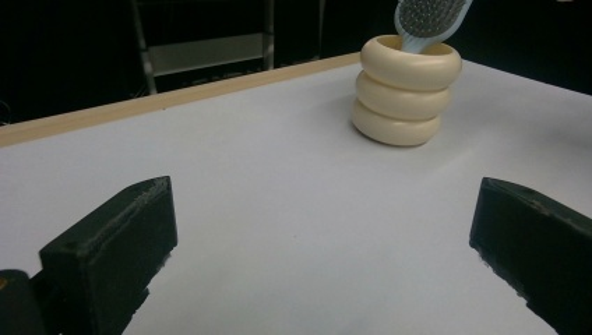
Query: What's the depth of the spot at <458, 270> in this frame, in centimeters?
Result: 21.5 cm, roughly.
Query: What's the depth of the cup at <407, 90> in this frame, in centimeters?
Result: 29.8 cm, roughly.
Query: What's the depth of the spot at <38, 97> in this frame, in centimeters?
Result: 126.8 cm, roughly.
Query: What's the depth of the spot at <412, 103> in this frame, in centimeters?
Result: 30.2 cm, roughly.
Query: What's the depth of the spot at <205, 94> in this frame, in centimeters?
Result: 47.0 cm, roughly.
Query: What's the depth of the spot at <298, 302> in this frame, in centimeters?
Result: 18.7 cm, roughly.
